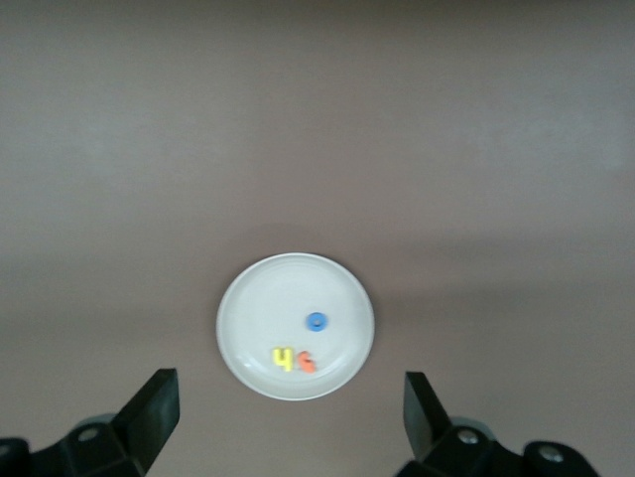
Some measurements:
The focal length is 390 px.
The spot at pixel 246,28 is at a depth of 457 mm.
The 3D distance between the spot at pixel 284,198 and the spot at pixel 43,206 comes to 305 mm.
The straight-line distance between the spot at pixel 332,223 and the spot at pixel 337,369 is 196 mm.
